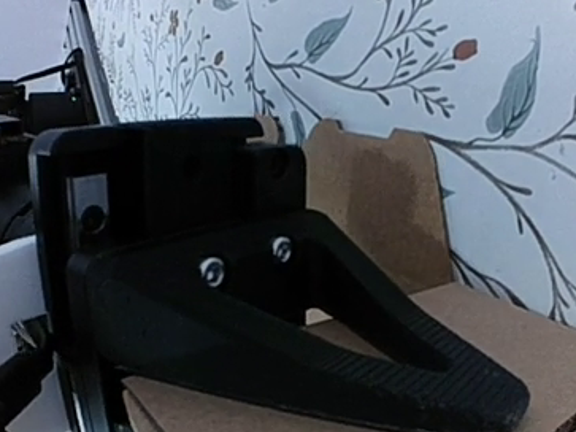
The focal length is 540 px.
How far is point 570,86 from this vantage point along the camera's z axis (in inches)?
4.80

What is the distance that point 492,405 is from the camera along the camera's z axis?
0.273 feet

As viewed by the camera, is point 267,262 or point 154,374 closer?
point 154,374

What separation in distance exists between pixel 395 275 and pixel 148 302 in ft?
0.347

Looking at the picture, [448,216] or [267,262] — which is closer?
[267,262]

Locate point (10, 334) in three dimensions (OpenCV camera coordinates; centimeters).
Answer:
(-7.0, 2.8, 12.1)

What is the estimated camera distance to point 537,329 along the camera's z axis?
4.92 inches

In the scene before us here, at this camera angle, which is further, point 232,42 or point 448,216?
point 232,42

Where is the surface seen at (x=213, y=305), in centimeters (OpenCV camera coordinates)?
(-1.4, 1.6, 9.6)

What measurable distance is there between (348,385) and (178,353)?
0.032 meters

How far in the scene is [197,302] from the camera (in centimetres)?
9.6

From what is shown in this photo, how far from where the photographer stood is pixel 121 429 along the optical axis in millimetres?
109

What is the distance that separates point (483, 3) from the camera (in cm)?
14.3

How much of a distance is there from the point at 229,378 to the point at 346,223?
116 millimetres

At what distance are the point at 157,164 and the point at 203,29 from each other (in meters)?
0.210

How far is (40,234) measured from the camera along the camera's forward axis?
4.47 inches

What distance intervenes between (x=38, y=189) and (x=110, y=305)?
32 millimetres

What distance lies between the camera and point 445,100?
15.9 centimetres

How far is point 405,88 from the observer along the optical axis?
0.173 metres

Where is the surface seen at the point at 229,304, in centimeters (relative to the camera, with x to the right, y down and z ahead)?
(-1.1, 1.6, 9.7)

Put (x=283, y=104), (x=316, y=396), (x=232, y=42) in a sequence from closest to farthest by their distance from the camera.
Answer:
(x=316, y=396) < (x=283, y=104) < (x=232, y=42)

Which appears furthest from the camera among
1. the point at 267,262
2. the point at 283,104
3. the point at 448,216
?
the point at 283,104

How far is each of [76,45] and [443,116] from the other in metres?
0.606
